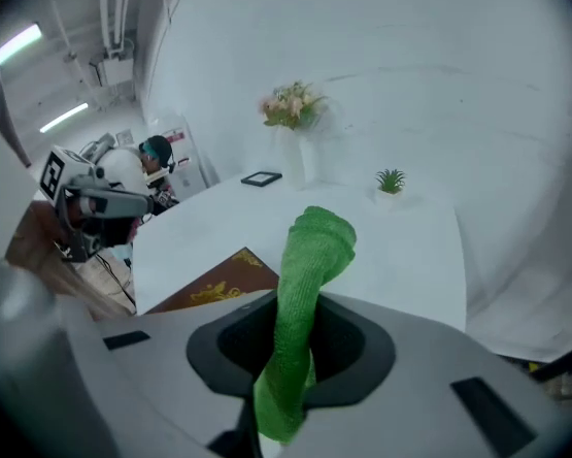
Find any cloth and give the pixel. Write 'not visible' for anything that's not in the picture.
(317, 246)

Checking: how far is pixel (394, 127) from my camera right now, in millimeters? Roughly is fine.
272mm.

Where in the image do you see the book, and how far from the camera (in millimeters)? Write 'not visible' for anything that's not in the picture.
(221, 286), 196mm

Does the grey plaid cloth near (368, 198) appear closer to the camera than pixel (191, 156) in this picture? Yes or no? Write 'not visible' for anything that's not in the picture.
not visible

